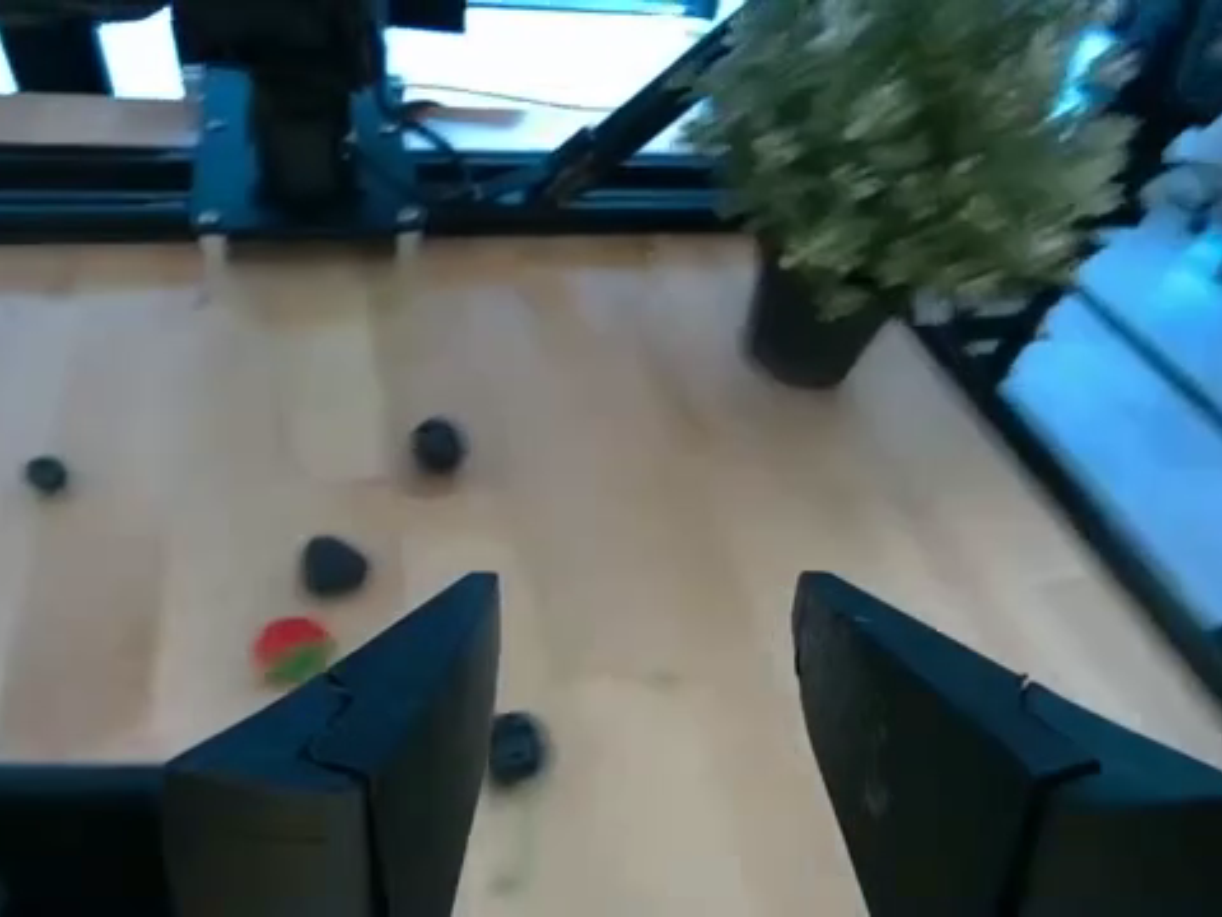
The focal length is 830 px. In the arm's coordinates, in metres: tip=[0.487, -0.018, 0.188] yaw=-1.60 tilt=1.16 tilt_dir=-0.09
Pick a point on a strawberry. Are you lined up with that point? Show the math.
Strawberry: pixel (291, 648)
Where the gripper would land if lowered straight down: below the image
Gap right in the image ~ -0.091 m
Gap up in the image ~ 0.101 m
Image right, in the arm's axes = (cos(yaw), sin(yaw)) = (cos(-1.60), sin(-1.60)) = (-0.029, -1.000)
Image up, in the arm's axes = (-sin(yaw), cos(yaw)) = (1.000, -0.029)
Move = gap right * image right + gap up * image up = -0.091 * (-0.029, -1.000) + 0.101 * (1.000, -0.029) = (0.104, 0.088) m
New position = tip + move = (0.487, -0.018) + (0.104, 0.088) = (0.591, 0.070) m
Length of the move = sqrt(0.104**2 + 0.088**2) = 0.136 m
Lined up (within 0.02 m)? 0.136 >= 0.02, so no
